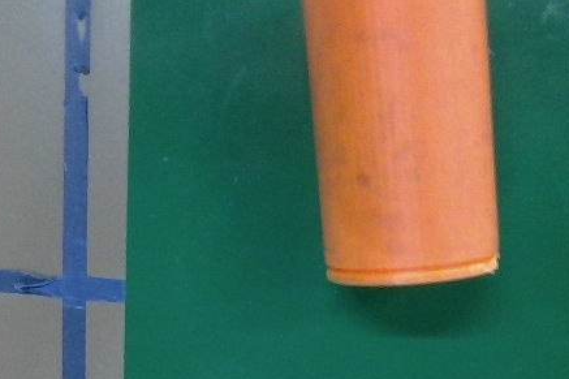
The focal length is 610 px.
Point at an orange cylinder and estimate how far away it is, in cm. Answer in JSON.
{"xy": [397, 39], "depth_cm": 13.6}
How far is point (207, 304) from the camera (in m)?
0.182
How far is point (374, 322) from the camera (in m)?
0.183
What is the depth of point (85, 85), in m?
0.244
